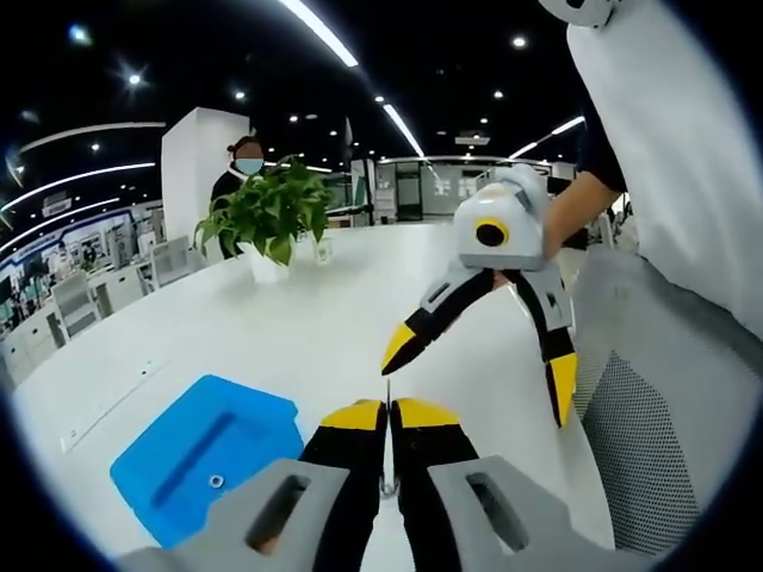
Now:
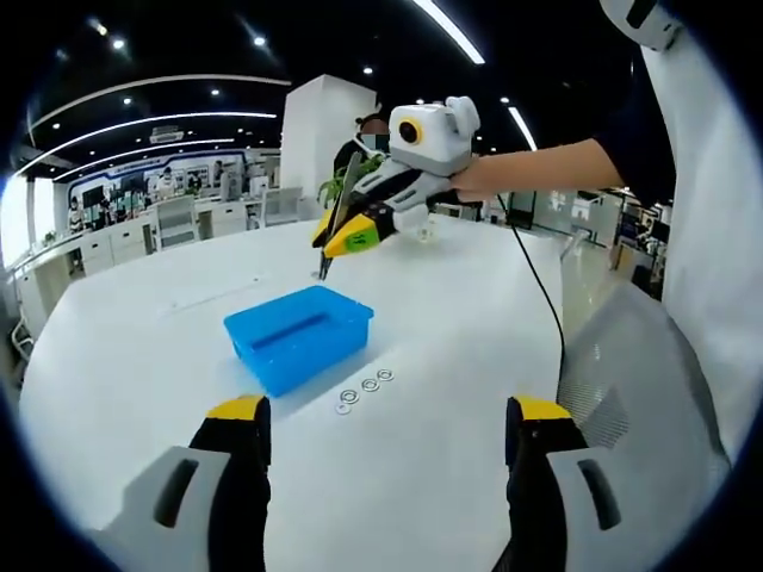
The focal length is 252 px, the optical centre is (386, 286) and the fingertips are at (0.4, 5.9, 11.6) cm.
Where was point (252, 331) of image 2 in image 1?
[149, 476]
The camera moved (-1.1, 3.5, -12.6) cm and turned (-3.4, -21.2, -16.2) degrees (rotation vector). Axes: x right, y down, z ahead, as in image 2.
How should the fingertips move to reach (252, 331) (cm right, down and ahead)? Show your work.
In image 1: (149, 476)
Lens distortion: too large to triangulate
Depth by eye ≈ 30.3 cm
Right of the camera ≈ -18.2 cm
Down from the camera ≈ 6.1 cm
Offset = (right, down, depth) - fingertips = (-18.2, 6.1, 30.3) - (0.4, 5.9, 11.6) = (-18.6, 0.2, 18.7) cm
Between the fingers? no
